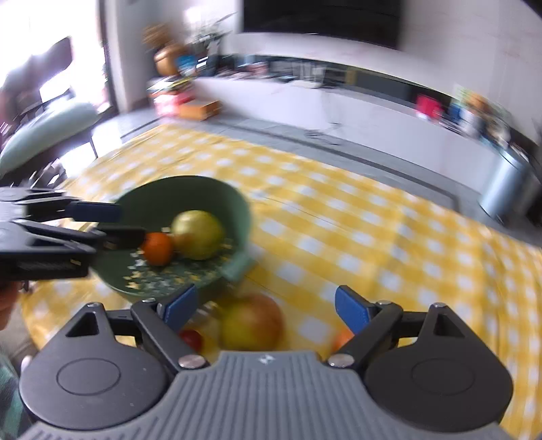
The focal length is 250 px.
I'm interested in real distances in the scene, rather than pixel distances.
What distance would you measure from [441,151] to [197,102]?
1906 mm

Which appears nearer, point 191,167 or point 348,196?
point 348,196

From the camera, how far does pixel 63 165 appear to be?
1431 mm

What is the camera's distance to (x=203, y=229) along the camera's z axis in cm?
30.6

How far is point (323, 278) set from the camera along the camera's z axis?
1.047ft

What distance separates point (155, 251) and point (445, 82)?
6.134 ft

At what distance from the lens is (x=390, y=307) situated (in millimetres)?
87

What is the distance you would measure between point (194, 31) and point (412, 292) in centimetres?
252.4

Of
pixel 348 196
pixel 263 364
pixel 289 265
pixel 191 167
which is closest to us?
pixel 263 364

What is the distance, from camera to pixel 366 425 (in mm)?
34

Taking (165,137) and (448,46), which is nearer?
(165,137)

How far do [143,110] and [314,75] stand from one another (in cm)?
176.2

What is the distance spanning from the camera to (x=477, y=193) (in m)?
1.242

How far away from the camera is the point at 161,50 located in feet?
5.892

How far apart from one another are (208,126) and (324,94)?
2.836ft

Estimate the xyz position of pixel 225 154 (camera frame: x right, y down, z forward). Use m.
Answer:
(-0.096, -0.167, 0.556)

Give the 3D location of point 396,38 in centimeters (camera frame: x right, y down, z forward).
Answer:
(81.1, -118.8, 110.4)

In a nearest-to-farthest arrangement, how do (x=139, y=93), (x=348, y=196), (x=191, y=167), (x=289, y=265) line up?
(x=289, y=265) < (x=348, y=196) < (x=191, y=167) < (x=139, y=93)

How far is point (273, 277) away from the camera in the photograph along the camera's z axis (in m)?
0.321

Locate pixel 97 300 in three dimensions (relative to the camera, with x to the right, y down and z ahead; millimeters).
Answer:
(-228, 98, 276)

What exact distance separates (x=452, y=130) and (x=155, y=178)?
5.314 feet

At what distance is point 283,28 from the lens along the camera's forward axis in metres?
1.417

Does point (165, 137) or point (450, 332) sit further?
point (165, 137)
